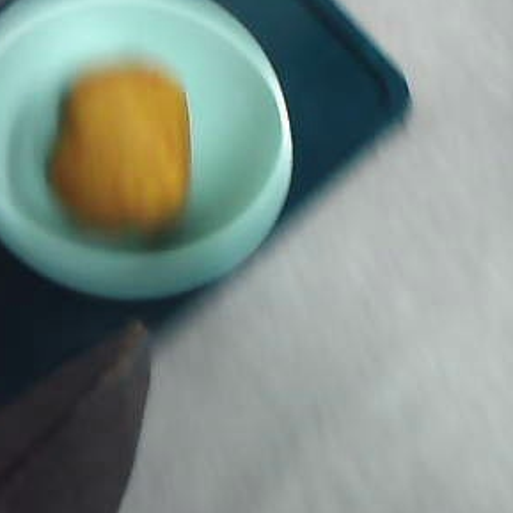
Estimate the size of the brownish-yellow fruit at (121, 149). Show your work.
True size ≈ 7.3 cm
Edge pixels: (113, 237), (131, 60)
Size in pixels = √((131 − 113)² + (237 − 60)²) = 178 px
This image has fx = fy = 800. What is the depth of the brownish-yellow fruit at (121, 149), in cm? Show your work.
Distance = focal length × true size ÷ size in pixels = 800 × 7.3 ÷ 178 = 32.8 cm
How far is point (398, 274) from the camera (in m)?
0.385
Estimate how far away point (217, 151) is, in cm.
35.6
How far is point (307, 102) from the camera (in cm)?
40.4
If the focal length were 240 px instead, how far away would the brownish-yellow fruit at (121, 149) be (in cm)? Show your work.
Distance = focal length × true size ÷ size in pixels = 240 × 7.3 ÷ 178 = 9.8 cm
